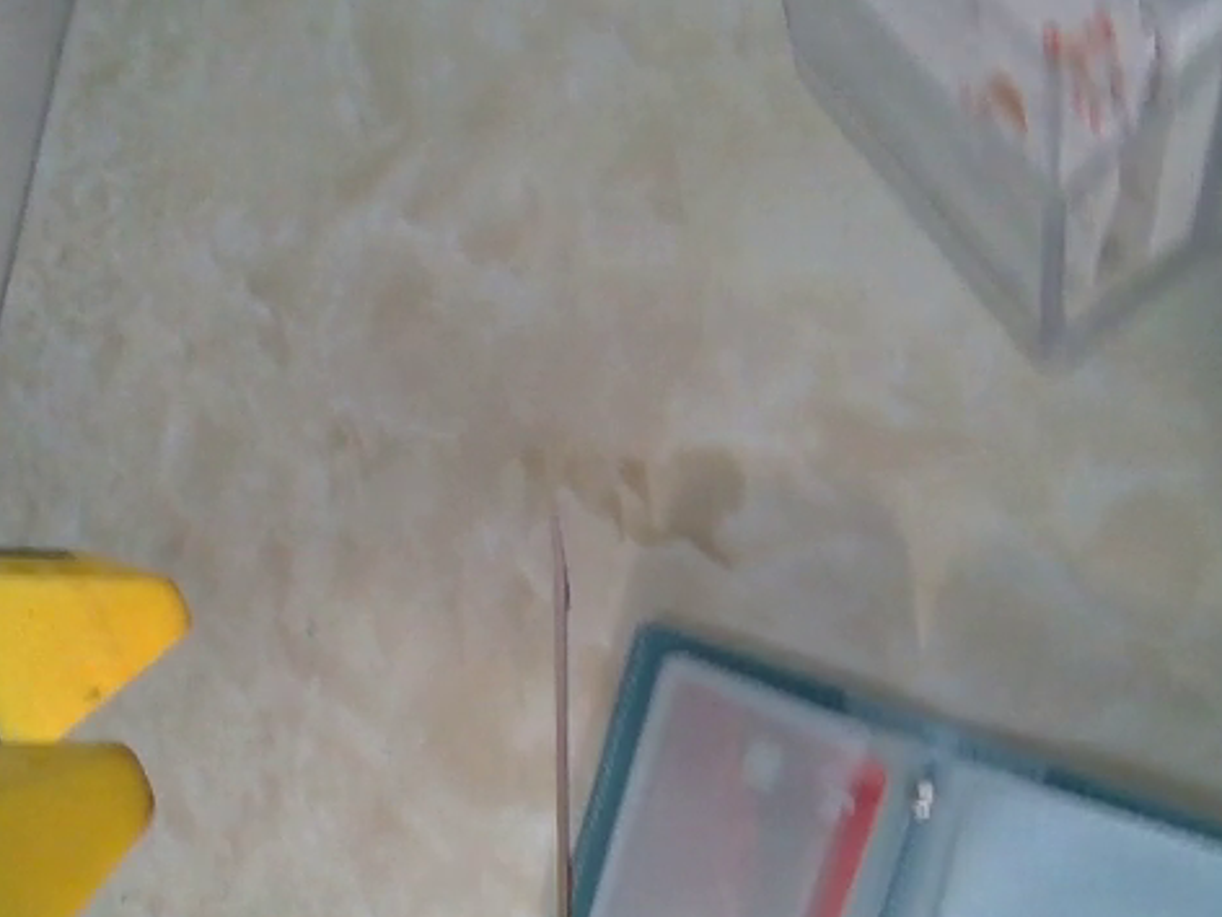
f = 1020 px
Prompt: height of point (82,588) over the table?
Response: 0.098 m.

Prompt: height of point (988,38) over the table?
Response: 0.035 m.

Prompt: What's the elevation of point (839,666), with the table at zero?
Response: 0.000 m.

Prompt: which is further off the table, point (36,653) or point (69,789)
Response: Point (69,789).

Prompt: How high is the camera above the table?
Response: 0.208 m.

